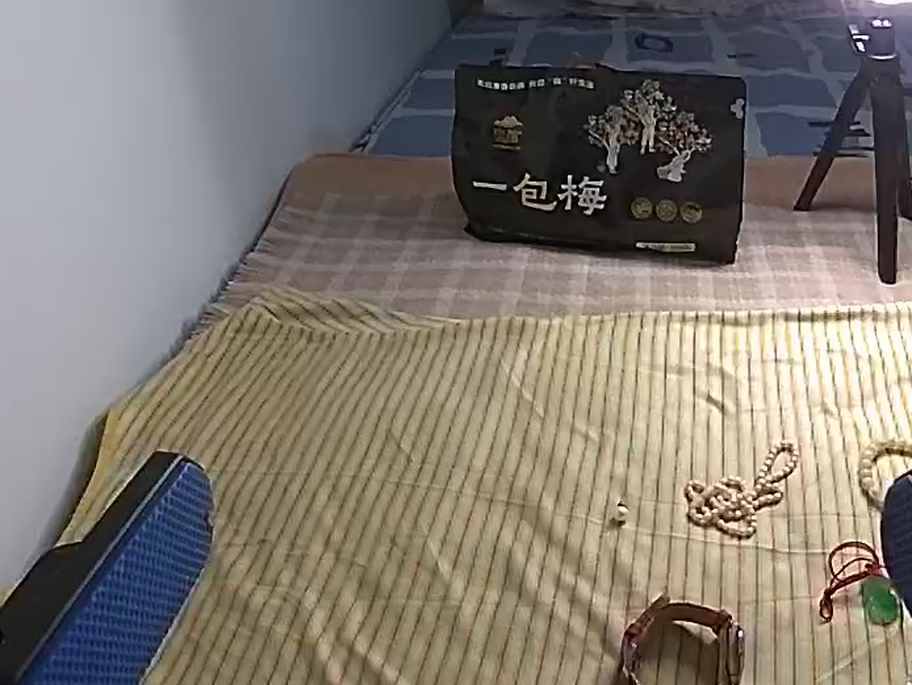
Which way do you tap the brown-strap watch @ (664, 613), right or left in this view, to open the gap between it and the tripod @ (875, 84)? left
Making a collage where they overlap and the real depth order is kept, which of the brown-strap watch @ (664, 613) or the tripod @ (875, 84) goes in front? the brown-strap watch
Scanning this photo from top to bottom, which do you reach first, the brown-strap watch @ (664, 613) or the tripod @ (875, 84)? the tripod
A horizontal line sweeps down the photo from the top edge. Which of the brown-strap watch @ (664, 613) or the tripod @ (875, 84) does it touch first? the tripod
